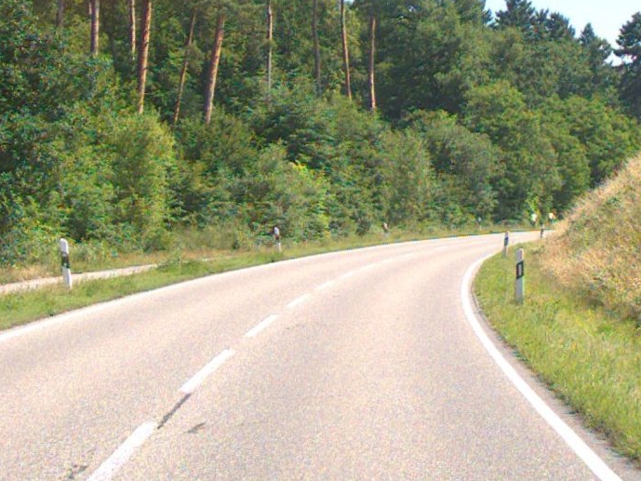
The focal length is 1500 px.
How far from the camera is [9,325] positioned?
19.2m

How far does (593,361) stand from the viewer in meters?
14.4

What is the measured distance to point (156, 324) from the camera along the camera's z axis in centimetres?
2000

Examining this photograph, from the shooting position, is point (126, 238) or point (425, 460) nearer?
point (425, 460)

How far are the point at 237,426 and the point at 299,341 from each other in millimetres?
7320

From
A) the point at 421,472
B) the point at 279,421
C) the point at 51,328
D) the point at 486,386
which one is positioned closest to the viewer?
the point at 421,472

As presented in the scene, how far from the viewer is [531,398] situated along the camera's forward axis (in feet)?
41.7

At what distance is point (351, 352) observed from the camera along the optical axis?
54.6ft

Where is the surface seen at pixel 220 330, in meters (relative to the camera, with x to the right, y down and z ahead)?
(-1.29, 1.10, 19.34)

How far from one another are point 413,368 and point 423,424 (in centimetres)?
407

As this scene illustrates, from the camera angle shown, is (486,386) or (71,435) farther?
(486,386)

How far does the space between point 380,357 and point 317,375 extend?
2098mm

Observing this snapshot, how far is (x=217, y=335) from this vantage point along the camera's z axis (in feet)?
60.7

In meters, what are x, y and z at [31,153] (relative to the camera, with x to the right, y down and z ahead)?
(-8.16, -2.34, 42.32)

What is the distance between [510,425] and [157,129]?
50474mm

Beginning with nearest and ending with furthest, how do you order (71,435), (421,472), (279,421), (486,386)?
(421,472)
(71,435)
(279,421)
(486,386)

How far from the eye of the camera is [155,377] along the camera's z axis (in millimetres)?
13842

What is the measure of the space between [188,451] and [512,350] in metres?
8.44

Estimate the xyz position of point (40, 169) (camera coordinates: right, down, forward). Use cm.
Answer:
(-800, -194, 4293)

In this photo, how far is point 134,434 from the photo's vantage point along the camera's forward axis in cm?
1033

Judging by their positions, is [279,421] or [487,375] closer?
[279,421]

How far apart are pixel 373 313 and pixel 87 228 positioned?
35457 millimetres

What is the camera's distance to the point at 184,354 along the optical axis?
15.9 meters
